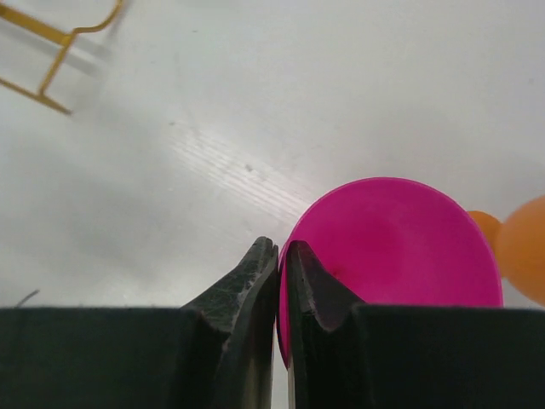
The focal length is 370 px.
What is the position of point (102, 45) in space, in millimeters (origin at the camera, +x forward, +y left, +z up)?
(387, 177, 166)

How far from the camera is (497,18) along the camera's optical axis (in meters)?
0.378

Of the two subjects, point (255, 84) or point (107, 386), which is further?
point (255, 84)

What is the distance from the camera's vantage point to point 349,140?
36.9 cm

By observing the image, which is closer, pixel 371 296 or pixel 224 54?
pixel 371 296

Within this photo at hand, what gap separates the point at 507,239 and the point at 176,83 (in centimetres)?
32.7

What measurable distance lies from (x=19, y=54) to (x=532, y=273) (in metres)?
0.495

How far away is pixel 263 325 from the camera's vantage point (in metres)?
0.097

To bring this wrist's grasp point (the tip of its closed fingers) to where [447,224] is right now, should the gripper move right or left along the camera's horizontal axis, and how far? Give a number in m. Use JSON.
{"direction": "right", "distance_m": 0.071}

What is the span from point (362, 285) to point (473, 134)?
274 mm

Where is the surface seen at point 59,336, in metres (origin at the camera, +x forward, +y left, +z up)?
(0.033, 0.019, -0.012)

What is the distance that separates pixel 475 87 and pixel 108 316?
0.427 m

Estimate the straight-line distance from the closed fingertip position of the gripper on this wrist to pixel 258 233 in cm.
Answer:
21.4

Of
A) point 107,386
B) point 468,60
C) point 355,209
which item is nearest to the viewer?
point 107,386

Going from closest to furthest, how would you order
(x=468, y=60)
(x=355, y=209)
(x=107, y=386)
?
(x=107, y=386) → (x=355, y=209) → (x=468, y=60)

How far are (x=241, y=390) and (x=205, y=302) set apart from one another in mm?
24

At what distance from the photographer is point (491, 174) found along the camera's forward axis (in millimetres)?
361

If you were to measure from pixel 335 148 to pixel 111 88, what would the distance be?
23.8cm

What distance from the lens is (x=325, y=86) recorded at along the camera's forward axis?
0.376 meters

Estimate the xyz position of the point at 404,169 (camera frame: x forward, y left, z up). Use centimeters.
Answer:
(36.5, -13.4, 3.6)

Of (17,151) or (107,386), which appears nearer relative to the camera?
(107,386)

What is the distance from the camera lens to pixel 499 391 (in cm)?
2.9

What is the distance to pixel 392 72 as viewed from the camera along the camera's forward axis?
375mm

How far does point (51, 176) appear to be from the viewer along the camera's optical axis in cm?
37.5

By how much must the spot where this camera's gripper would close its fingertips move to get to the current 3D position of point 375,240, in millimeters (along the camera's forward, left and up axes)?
(21, -45, 1)

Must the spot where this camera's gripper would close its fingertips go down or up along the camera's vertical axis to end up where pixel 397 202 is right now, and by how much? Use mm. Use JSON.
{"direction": "up", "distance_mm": 19}

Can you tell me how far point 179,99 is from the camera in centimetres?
37.9
